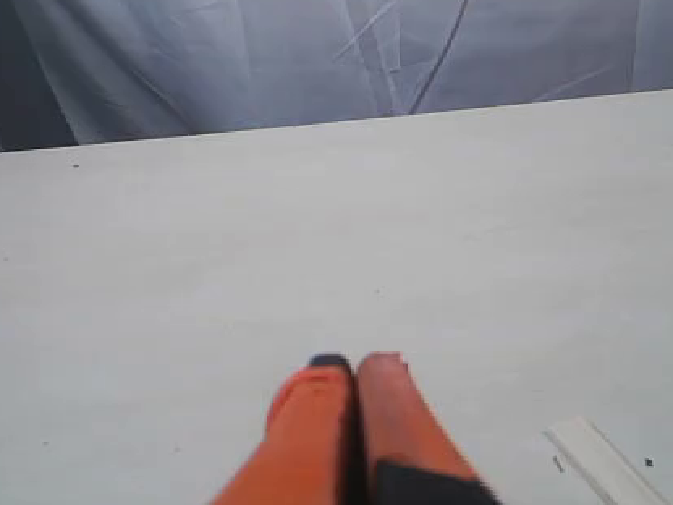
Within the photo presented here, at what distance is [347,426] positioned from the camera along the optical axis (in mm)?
96

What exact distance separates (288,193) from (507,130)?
0.660ft

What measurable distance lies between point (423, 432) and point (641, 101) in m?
0.67

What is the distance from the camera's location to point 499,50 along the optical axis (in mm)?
821

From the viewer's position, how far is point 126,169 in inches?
25.48

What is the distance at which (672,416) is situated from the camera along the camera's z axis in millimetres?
379

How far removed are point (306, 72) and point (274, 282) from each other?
1.287 feet

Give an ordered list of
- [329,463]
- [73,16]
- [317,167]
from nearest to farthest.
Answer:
[329,463] < [317,167] < [73,16]

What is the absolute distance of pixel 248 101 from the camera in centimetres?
85.2

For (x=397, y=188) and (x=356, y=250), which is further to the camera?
(x=397, y=188)

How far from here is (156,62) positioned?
2.871 ft

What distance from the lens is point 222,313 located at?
0.47 metres

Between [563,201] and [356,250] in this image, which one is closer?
[356,250]

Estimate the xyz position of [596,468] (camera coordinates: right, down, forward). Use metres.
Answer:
(0.114, 0.094, 0.357)

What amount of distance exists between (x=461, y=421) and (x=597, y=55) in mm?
572

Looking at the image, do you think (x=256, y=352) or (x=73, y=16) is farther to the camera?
(x=73, y=16)

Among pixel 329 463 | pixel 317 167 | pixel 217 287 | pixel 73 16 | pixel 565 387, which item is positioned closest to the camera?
pixel 329 463

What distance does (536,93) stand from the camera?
85.1cm

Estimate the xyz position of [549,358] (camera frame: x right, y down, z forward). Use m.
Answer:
(0.111, 0.055, 0.418)

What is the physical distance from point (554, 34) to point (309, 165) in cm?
34.8

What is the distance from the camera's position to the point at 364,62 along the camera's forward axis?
2.698ft

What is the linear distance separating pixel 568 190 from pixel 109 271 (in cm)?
32.1

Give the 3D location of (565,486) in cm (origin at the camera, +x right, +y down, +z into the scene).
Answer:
(9.8, 10.0, 35.0)
